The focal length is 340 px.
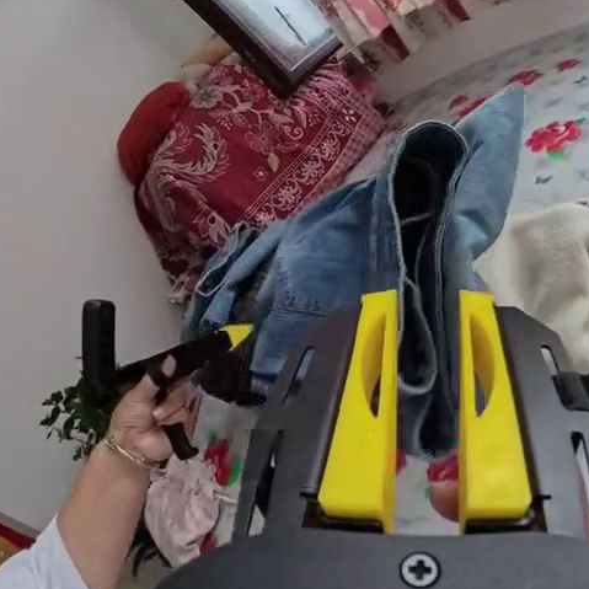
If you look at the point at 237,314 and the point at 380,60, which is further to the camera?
the point at 380,60

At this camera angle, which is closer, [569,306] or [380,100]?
[569,306]

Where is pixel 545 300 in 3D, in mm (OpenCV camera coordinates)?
(252, 5, 285)

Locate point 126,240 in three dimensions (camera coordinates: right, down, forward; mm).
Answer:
(-715, -219, 1400)

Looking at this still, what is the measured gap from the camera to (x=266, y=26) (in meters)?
1.143

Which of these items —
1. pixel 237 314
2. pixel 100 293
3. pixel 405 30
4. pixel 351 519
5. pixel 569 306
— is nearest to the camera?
pixel 351 519

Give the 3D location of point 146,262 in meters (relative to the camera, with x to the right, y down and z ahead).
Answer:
(-0.634, -0.133, 1.447)

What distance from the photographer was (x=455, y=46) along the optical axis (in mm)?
977

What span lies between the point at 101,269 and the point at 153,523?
0.951 metres

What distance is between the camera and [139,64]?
1.326 metres

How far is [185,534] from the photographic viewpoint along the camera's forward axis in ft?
2.152

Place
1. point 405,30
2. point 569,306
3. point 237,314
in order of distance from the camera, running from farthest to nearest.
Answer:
point 405,30
point 237,314
point 569,306

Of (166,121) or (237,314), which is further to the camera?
(166,121)

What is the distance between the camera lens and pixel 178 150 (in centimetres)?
106.9

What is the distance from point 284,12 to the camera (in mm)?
1192

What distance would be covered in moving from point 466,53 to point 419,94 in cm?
26.3

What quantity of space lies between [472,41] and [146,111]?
121.2 centimetres

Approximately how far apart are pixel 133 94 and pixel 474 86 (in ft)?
4.536

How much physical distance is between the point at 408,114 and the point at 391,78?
0.682 feet

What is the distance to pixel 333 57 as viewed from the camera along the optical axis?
1.272m

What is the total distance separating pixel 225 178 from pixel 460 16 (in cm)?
95.3

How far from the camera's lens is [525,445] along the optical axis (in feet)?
0.182

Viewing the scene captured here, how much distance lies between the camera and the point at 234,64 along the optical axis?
45.30 inches
